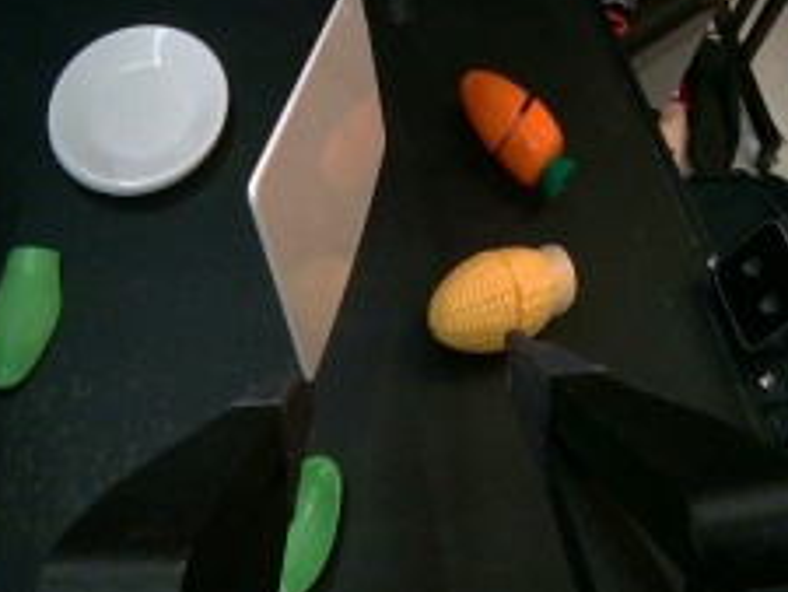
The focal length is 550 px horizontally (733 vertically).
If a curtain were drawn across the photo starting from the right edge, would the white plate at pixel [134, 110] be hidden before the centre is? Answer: no
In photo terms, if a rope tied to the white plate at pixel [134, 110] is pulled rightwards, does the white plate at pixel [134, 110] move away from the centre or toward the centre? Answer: toward the centre
